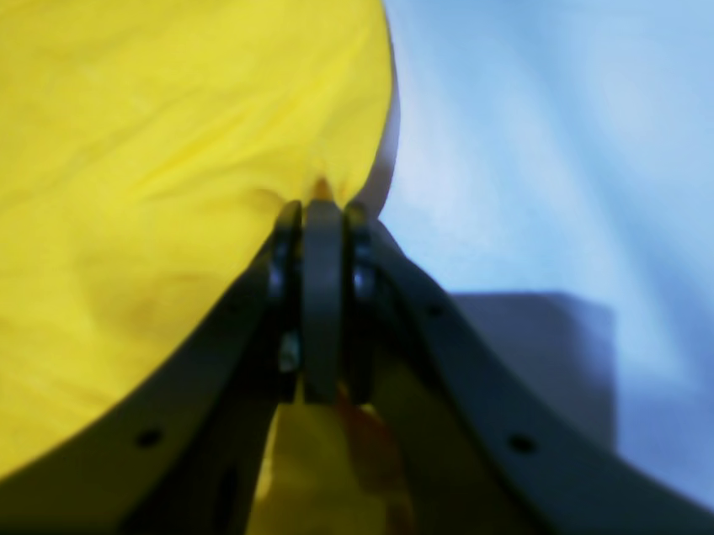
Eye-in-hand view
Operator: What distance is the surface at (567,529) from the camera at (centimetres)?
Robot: 4.7 centimetres.
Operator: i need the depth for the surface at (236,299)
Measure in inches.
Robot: 3.4 inches.
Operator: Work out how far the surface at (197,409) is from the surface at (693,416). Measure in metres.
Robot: 0.140 metres.
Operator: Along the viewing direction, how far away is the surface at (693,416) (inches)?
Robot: 5.3 inches.
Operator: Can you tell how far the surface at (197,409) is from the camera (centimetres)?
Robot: 6.1 centimetres.
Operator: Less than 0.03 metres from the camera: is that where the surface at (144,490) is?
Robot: No.
